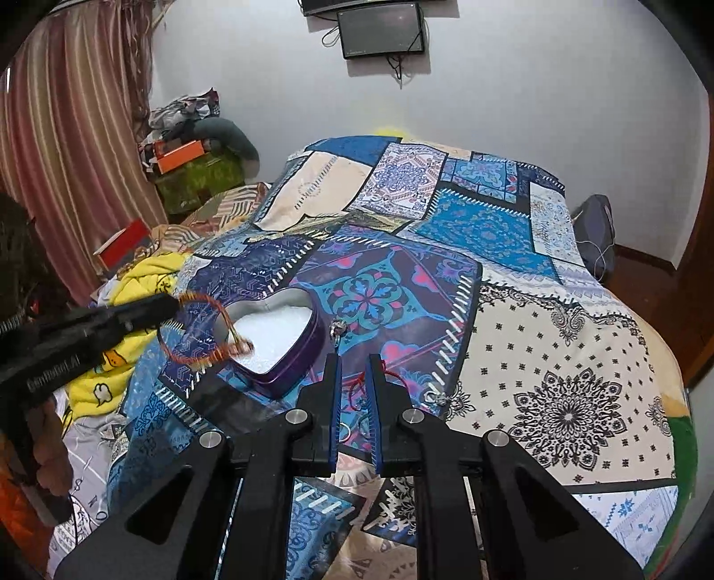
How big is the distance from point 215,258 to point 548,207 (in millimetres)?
719

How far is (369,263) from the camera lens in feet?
1.007

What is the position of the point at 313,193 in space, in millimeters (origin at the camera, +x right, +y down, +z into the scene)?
(-79, -232, 601)

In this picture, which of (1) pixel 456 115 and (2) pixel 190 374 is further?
(1) pixel 456 115

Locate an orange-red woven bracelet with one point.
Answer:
[209,330]

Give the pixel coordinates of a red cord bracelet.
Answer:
[357,387]

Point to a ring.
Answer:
[347, 432]

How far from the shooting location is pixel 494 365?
214mm

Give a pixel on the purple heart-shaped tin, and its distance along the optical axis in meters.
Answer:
(285, 352), 0.212 meters

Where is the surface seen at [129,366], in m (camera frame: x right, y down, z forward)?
(-0.397, 0.130, 0.373)

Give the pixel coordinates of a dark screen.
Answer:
(379, 33)

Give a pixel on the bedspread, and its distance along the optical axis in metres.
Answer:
[557, 348], 0.205 metres

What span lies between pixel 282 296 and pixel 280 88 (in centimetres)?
155.6

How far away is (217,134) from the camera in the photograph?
129.1cm

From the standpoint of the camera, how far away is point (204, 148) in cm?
127.5

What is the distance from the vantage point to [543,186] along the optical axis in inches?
20.74

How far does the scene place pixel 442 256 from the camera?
314mm

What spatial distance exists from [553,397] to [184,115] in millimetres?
1926

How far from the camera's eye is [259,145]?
1.522m

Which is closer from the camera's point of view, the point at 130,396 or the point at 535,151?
the point at 130,396

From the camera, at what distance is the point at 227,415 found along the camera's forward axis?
19.7 centimetres

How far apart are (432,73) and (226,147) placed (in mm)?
1245
